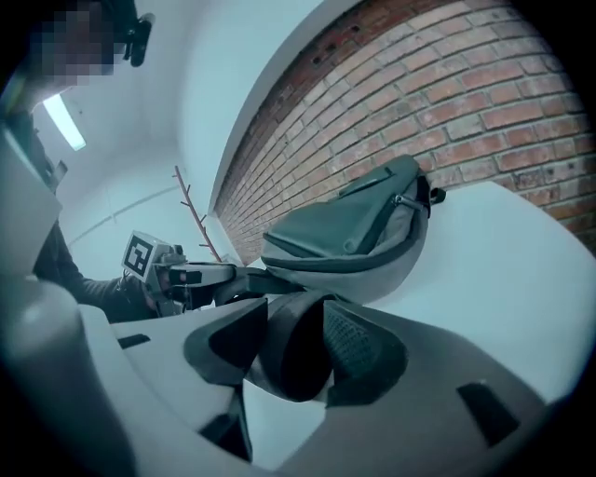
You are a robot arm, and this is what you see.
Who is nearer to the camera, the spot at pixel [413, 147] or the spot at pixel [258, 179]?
the spot at pixel [413, 147]
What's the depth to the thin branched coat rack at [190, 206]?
roughly 104.8 cm
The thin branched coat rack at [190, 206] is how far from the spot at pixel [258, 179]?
roughly 67.7 cm
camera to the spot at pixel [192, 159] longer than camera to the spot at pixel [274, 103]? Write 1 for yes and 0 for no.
1
